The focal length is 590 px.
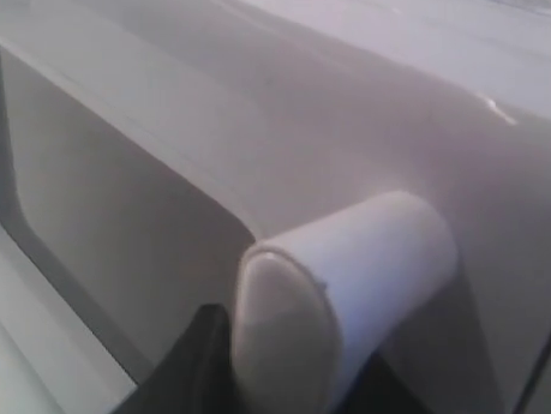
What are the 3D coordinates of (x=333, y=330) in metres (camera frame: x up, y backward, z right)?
(-0.016, -0.078, 0.008)

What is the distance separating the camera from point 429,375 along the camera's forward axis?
0.328 ft

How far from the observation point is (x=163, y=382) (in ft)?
0.290

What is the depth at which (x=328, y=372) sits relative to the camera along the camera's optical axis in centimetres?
8.1

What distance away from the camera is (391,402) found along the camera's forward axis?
0.271 ft

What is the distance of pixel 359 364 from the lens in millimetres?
89

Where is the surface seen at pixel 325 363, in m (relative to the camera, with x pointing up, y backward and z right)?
(-0.021, -0.080, 0.007)

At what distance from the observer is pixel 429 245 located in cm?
8.6

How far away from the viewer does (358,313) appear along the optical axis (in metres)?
0.079

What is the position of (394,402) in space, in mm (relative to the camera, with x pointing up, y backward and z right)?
(-27, -83, 16)

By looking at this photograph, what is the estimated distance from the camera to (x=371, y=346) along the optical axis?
8.5 cm

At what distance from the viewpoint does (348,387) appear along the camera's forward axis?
86 millimetres
